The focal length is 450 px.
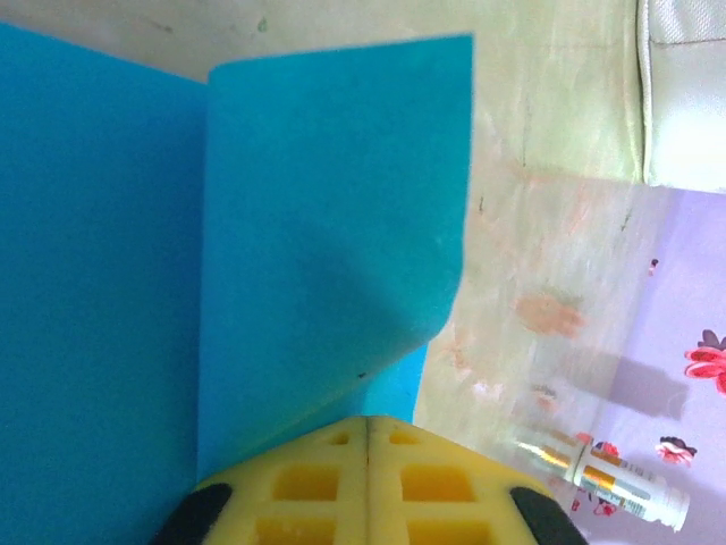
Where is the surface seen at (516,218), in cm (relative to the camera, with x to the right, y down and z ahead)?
(5.0, -1.8, 14.5)

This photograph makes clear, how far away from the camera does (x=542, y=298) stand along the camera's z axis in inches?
7.77

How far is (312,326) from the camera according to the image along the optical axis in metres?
0.072

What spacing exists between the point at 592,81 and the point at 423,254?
0.137 m

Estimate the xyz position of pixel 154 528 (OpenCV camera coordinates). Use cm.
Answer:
(-2.9, 3.6, 6.1)

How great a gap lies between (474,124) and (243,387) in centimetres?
7.9

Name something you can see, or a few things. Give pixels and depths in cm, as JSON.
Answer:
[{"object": "paper plane", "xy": [329, 206], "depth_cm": 6.7}]

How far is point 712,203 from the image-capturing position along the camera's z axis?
2.164ft

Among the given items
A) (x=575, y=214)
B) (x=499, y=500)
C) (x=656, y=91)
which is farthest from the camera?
(x=656, y=91)

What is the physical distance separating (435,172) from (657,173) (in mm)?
325

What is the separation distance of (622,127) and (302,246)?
24.2 centimetres

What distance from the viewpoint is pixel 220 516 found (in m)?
0.057

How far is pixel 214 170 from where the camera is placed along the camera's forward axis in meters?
0.054

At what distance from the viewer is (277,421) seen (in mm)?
73

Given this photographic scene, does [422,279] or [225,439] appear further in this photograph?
[422,279]

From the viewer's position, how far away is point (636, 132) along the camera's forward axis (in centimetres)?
28.0

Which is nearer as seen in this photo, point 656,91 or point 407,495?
point 407,495

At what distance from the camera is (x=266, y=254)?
0.062m
